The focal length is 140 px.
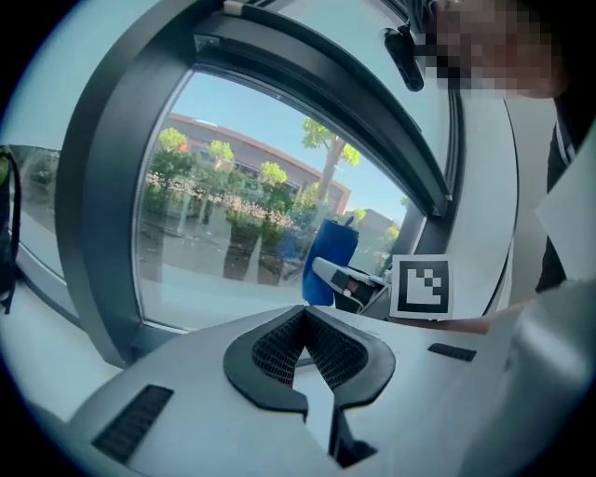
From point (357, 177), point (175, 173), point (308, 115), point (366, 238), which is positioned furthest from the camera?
point (366, 238)

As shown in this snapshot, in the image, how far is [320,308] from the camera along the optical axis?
0.326ft

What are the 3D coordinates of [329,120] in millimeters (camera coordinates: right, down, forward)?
(59, -252, 250)

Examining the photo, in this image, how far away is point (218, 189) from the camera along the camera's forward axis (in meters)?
0.25

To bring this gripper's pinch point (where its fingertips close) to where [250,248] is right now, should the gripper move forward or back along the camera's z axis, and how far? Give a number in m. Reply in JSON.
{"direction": "forward", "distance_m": 0.213}

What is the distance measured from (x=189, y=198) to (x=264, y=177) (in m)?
0.16

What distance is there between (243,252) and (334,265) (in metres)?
0.22

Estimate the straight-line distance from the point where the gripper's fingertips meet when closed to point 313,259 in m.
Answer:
0.12

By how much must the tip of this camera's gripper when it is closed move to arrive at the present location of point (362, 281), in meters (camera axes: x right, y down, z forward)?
(0.066, 0.001, 0.049)

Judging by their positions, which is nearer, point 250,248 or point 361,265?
point 250,248

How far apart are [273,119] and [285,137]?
45 mm

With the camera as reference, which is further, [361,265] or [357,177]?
[361,265]

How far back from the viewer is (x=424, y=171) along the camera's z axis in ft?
1.03

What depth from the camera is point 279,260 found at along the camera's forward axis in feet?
1.20

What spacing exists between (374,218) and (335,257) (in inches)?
12.34

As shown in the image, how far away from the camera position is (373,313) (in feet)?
0.43

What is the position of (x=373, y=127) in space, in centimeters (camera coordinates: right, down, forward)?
(14.8, -22.6, 22.6)

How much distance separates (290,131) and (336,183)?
17.1 cm

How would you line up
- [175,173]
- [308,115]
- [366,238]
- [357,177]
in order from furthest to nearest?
[366,238] → [357,177] → [308,115] → [175,173]

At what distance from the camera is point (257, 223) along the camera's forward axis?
1.008ft

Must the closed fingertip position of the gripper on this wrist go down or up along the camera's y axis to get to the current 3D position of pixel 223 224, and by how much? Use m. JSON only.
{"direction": "up", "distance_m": 0.079}

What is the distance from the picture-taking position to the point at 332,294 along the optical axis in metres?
0.21

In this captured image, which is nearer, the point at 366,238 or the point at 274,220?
the point at 274,220

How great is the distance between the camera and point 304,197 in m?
0.33

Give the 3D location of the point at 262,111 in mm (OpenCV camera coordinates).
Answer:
(-79, -253, 222)

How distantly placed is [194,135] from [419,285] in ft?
1.32

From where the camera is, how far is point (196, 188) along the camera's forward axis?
228 mm
